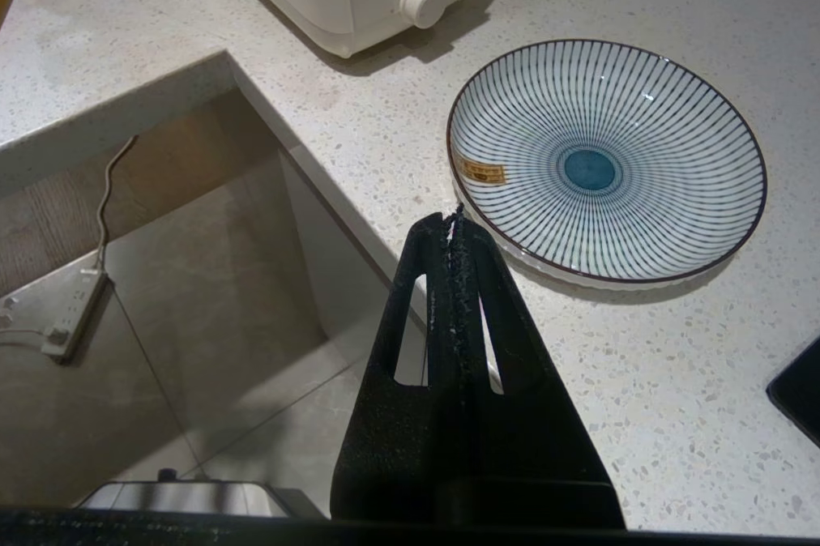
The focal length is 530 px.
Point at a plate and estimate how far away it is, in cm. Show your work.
Pixel: (604, 161)
Edges: (450, 164), (764, 164)
Apparent span = 764 - 450 = 314 px
True span ~ 18.3 cm
Depth = focal length * true span / apparent span = 530 * 18.3 / 314 = 30.9 cm
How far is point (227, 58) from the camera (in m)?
0.405
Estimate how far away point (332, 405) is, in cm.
111.7
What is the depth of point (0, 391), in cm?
114.3
